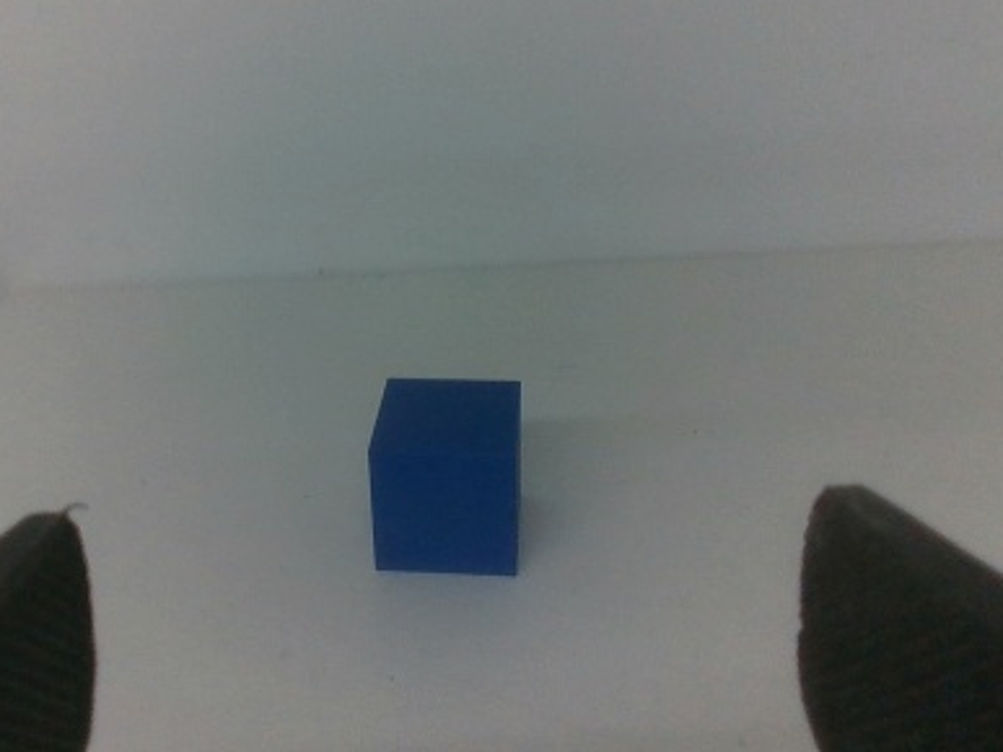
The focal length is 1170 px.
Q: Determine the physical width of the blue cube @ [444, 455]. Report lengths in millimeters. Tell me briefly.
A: The real-world width of the blue cube @ [444, 455] is close to 50mm.
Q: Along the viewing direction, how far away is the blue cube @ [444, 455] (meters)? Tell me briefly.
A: The camera is separated from the blue cube @ [444, 455] by 0.391m.
